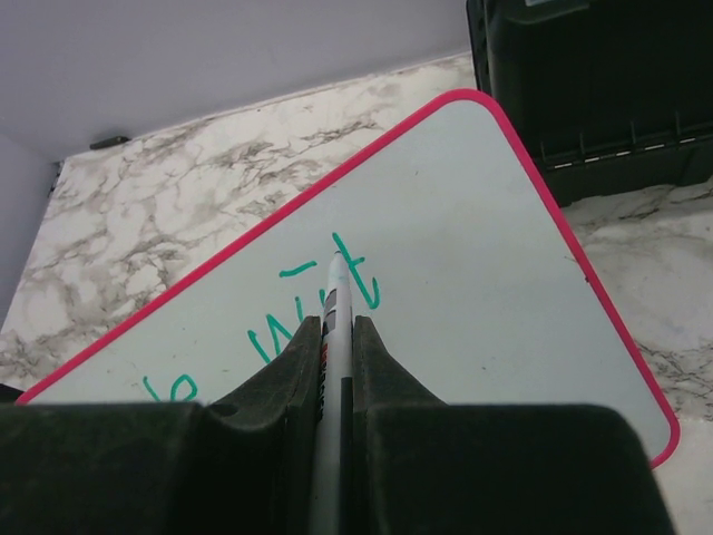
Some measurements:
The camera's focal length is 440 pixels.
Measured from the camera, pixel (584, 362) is 0.269 m away.
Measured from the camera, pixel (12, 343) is 0.622 m away.
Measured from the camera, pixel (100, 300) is 0.586 m away.
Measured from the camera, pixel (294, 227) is 0.246 m away.
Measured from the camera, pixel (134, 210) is 0.632 m away.
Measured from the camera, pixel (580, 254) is 0.253 m away.
